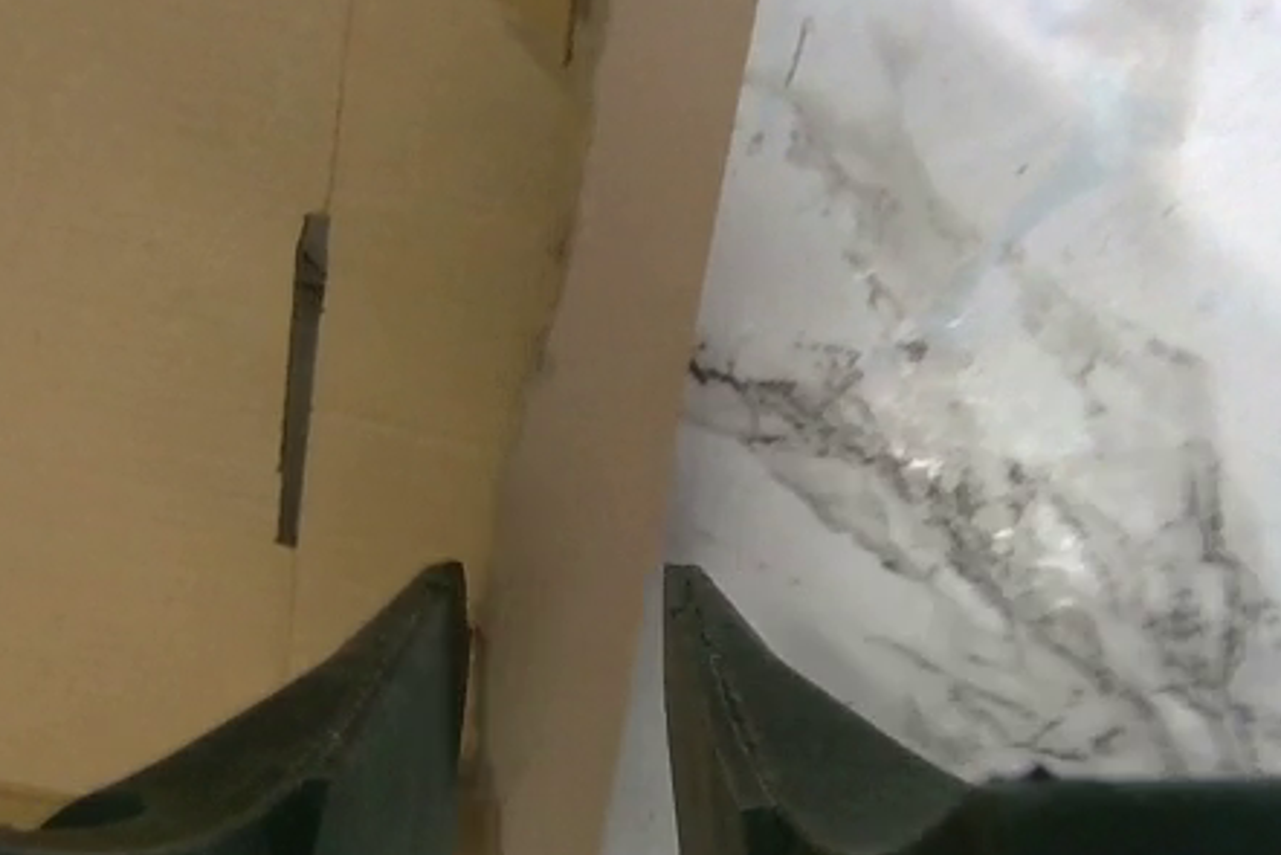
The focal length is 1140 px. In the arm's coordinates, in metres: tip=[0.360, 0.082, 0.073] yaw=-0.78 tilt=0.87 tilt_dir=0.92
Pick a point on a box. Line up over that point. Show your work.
Box: at (181, 259)
Where the gripper would land: (601, 563)
Gap right in the picture ≈ -0.076 m
Gap up in the picture ≈ 0.053 m
Picture right, in the arm's axes = (cos(yaw), sin(yaw)) = (cos(-0.78), sin(-0.78)) = (0.711, -0.703)
Picture up, in the arm's axes = (-sin(yaw), cos(yaw)) = (0.703, 0.711)
Move = gap right * picture right + gap up * picture up = -0.076 * (0.711, -0.703) + 0.053 * (0.703, 0.711) = (-0.017, 0.091) m
Target = tip + move = (0.360, 0.082) + (-0.017, 0.091) = (0.343, 0.173) m
Distance to move = sqrt((-0.017)^2 + 0.091^2) = 0.093 m
Already lined up (within 0.02 m)? 0.093 >= 0.02, so no
